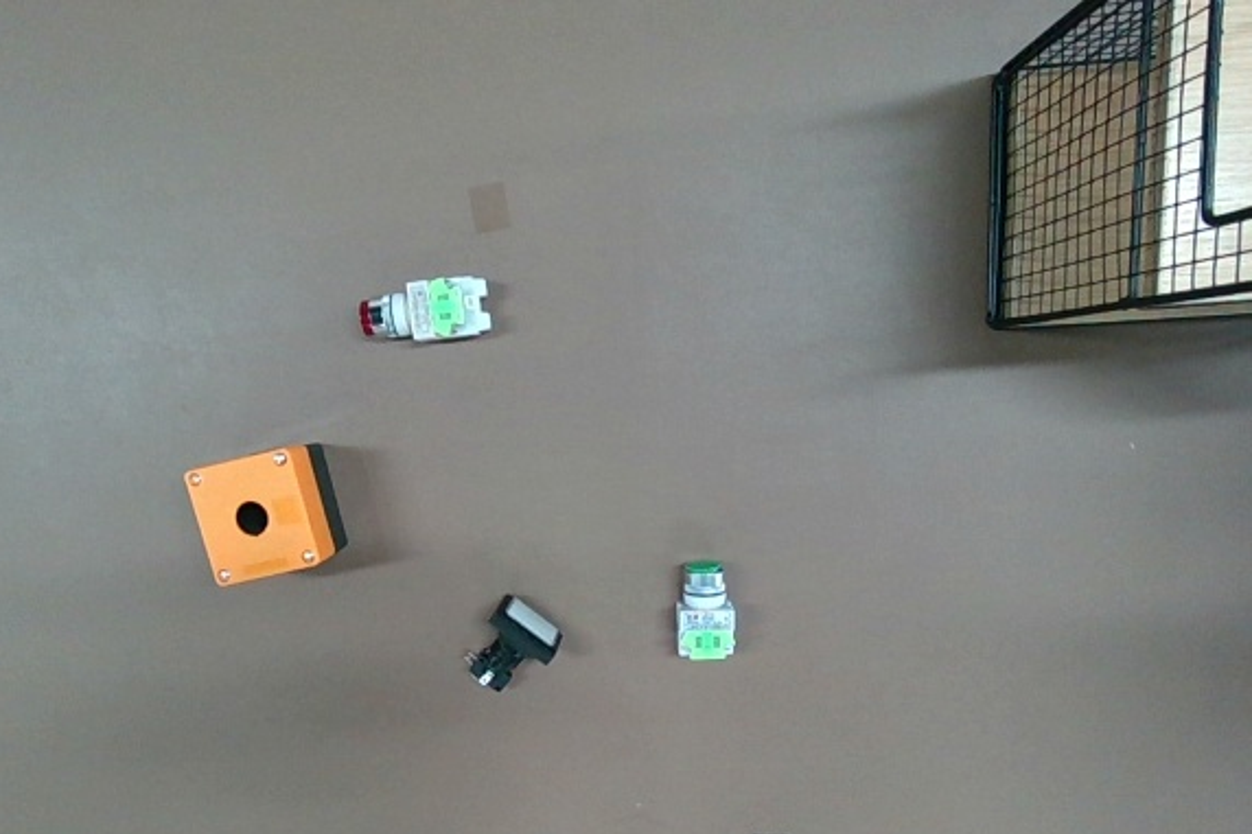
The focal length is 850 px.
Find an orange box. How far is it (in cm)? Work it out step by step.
Location: (268, 504)
Opposite edges: (203, 530), (333, 499)
Span in the image = √((333 − 203)² + (530 − 499)²) = 134 px
True span ≈ 8.4 cm
Depth = focal length × true span / span in the image = 850 × 8.4 / 134 = 53.3 cm
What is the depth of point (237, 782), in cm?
63.6
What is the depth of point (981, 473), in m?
0.569
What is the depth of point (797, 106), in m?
0.534
